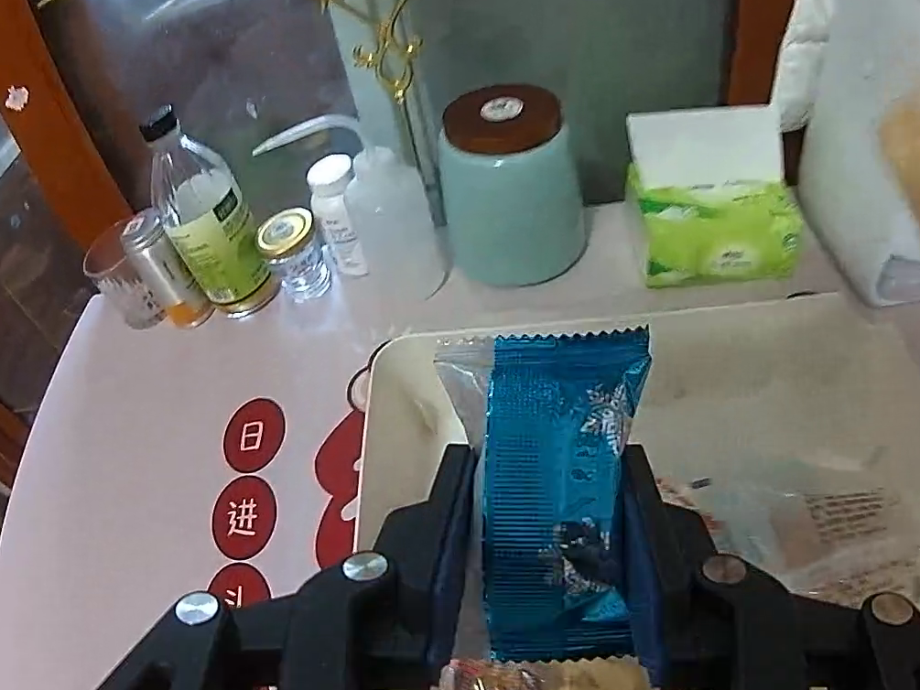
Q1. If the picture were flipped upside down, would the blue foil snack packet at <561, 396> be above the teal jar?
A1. yes

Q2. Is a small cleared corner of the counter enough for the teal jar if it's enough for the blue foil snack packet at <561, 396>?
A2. no

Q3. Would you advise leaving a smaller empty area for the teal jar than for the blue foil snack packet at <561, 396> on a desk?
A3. no

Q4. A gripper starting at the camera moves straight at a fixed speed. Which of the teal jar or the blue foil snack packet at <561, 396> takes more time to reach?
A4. the teal jar

